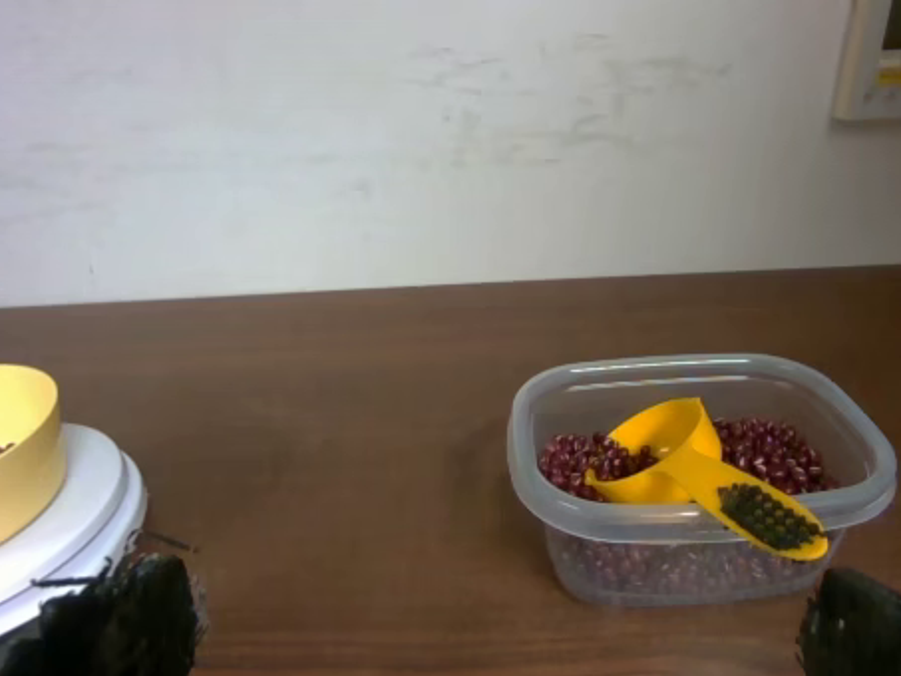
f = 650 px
How far ahead of your fingertips is the yellow scoop @ [669, 426], counting only the way the gripper faces (cm)?

Roughly 21.6 cm.

Side offset from my fingertips to the yellow scoop @ [669, 426] (cm)?

Just about 8.2 cm right.

